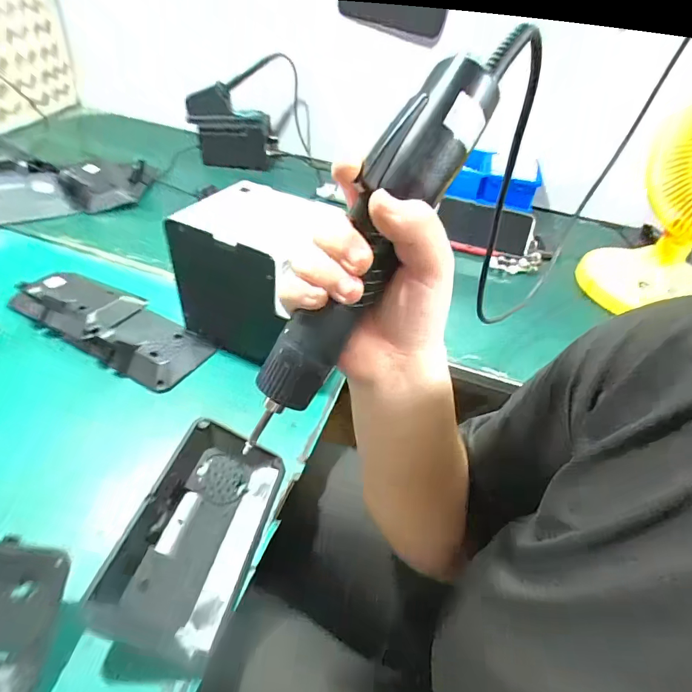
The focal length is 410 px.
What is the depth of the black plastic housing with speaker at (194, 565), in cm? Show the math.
Edge pixels: (244, 438), (134, 650)
Real size across the line of sight ≈ 17.9 cm
Size in the image = √((244 − 134)² + (650 − 438)²) = 239 px
Distance = focal length × real size ÷ size in the image = 410 × 17.9 ÷ 239 = 30.7 cm
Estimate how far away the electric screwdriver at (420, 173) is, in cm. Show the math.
Edge pixels: (440, 61), (245, 454)
Real size across the line of sight ≈ 23.5 cm
Size in the image = √((440 − 245)² + (454 − 61)²) = 439 px
Distance = focal length × real size ÷ size in the image = 410 × 23.5 ÷ 439 = 21.9 cm
